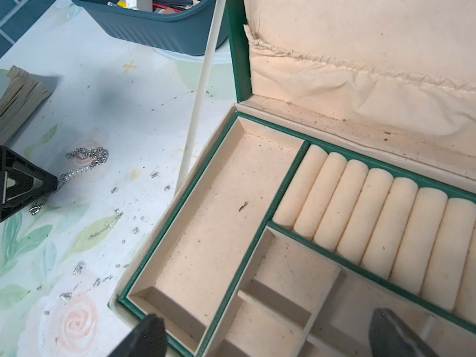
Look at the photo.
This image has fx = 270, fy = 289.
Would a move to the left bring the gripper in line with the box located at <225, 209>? Yes
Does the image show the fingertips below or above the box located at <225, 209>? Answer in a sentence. The fingertips appear below the box located at <225, 209> in the image.
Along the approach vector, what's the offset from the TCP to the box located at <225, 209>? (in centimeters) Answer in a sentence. Only counting the approach direction, the box located at <225, 209> is forward of the fingertip plane by 11.0cm.
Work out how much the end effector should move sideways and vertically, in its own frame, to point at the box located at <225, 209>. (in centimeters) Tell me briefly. It's 2.8cm to the left and 3.3cm down.
